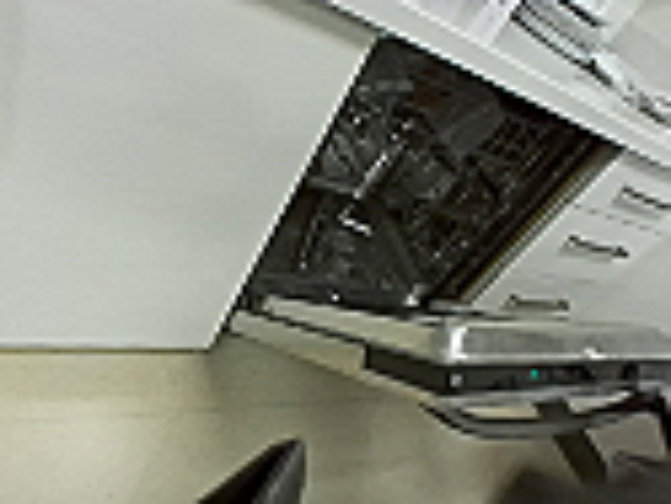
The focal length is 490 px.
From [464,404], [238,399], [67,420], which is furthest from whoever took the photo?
[238,399]

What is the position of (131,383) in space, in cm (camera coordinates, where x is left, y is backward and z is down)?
(42.5, -105.5, 27.6)

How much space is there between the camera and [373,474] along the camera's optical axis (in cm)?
115.0

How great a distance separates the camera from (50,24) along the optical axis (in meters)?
0.485

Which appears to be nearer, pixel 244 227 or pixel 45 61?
pixel 45 61

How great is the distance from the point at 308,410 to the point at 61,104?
87.7 cm

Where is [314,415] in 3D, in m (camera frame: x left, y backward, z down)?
(0.051, -1.194, 0.399)

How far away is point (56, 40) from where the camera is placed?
1.631ft

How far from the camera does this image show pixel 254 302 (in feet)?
3.368

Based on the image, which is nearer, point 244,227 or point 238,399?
point 244,227

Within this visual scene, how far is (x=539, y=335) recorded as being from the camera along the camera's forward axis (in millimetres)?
563

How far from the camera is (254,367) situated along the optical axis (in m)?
1.219

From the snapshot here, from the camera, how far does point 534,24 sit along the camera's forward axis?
3.649 feet

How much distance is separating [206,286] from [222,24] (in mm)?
444

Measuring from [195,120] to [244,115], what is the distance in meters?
0.058

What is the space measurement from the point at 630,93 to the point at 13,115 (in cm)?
123.9

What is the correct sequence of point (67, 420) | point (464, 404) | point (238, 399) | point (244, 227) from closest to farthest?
point (464, 404)
point (244, 227)
point (67, 420)
point (238, 399)

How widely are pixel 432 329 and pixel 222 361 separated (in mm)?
787

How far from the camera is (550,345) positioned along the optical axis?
1.858 ft

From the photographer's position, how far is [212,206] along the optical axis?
71.9 centimetres

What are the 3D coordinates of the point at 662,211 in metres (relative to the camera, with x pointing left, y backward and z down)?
(-0.763, -1.086, -0.094)

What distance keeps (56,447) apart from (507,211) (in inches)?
38.68

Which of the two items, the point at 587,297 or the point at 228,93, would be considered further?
the point at 587,297
